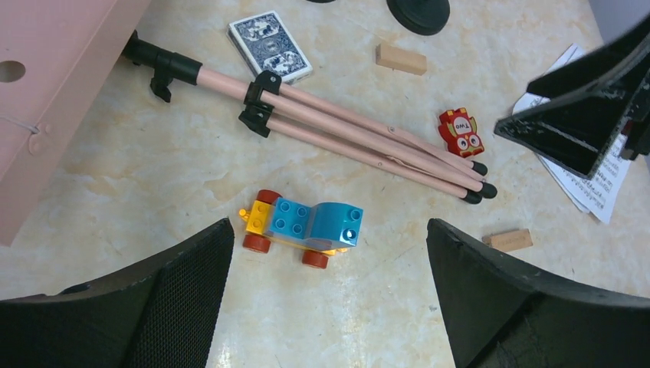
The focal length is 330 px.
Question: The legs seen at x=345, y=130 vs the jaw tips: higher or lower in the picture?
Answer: higher

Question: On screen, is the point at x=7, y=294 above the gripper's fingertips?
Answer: no

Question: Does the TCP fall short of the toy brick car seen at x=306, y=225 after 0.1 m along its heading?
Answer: no

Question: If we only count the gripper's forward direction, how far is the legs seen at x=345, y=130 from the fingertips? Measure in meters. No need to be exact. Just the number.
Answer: 0.20

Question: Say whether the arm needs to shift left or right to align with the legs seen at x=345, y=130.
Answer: right

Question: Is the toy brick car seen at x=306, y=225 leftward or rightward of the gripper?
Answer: left

